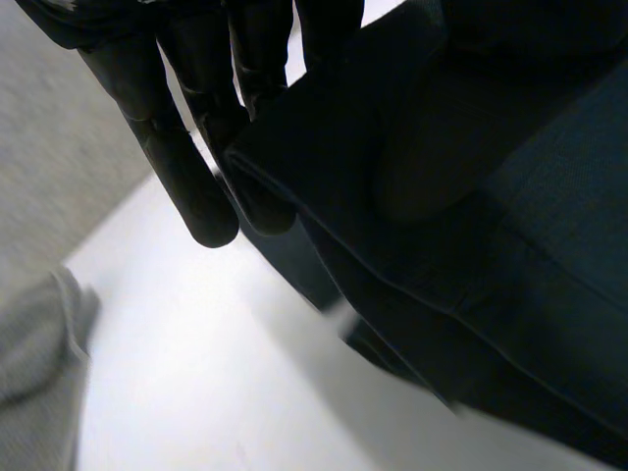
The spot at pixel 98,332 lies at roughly 40.5 cm from the camera.
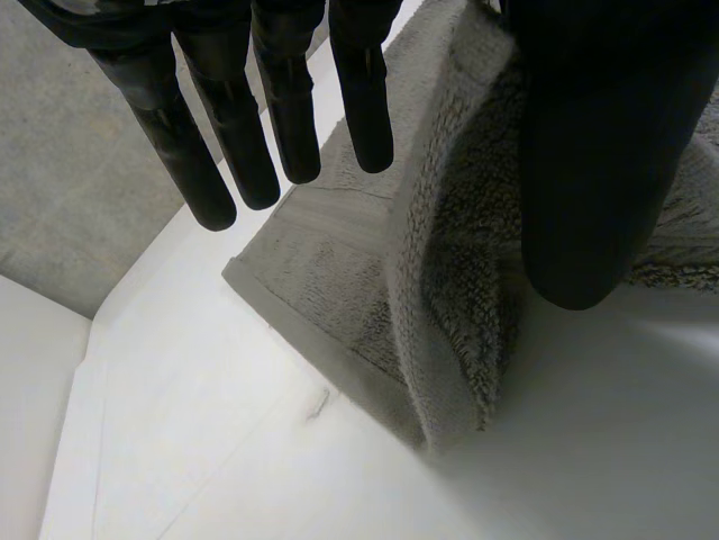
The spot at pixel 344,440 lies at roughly 18.4 cm from the camera.
